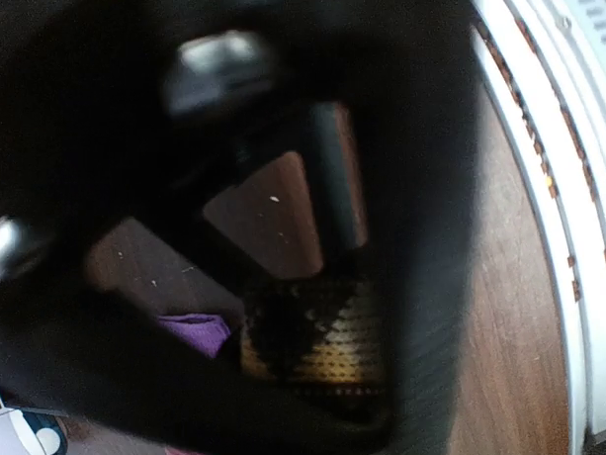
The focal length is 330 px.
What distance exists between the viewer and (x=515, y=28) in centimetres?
16.3

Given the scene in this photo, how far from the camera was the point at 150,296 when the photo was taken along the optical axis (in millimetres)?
265

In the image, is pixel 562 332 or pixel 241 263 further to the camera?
pixel 562 332

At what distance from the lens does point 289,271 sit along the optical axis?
0.22 meters

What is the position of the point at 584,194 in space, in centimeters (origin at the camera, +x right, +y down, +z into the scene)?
(17.8, -2.3, 15.9)

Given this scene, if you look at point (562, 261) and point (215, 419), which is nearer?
point (215, 419)

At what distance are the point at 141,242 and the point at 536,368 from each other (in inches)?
12.65

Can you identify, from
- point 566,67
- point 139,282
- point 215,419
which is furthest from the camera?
point 139,282

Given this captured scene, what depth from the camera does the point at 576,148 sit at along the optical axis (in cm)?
15.8

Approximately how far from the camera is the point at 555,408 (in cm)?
16.9

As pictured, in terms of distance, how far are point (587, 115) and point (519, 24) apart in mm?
74

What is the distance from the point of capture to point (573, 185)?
0.16 metres

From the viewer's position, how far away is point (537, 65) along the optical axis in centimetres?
16.1

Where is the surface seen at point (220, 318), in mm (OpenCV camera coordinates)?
(-62, 68, 239)

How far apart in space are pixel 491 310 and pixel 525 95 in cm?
13.9

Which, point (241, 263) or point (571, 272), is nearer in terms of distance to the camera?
point (241, 263)

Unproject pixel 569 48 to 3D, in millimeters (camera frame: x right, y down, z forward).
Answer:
(175, -121, 150)

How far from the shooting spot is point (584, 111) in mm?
153

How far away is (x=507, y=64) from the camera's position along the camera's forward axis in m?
0.17

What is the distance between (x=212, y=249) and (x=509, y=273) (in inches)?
7.07

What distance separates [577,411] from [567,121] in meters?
0.21

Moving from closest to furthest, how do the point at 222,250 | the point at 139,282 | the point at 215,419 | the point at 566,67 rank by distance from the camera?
the point at 215,419 → the point at 222,250 → the point at 566,67 → the point at 139,282

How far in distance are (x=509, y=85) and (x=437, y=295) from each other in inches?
8.13
